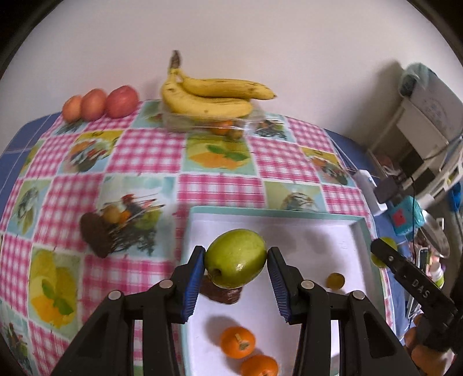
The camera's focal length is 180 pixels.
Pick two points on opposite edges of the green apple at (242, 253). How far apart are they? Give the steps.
Actual size ≈ 4.4 cm
Endpoints: (207, 276), (263, 240)
Size in the image = √((263 − 207)² + (276 − 240)²) = 67 px
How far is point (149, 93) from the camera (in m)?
0.348
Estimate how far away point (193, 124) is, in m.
0.272
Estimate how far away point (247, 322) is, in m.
0.167
